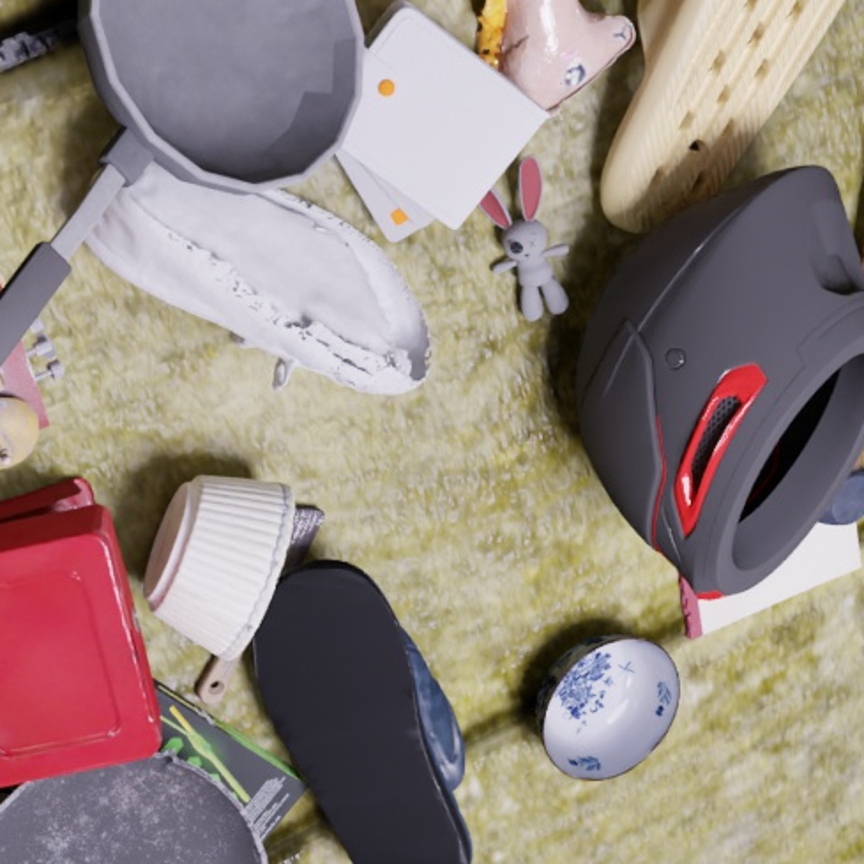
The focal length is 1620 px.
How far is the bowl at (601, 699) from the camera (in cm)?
117.6
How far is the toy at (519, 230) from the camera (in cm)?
102.4
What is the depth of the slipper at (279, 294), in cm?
95.6
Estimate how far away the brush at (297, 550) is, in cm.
107.0
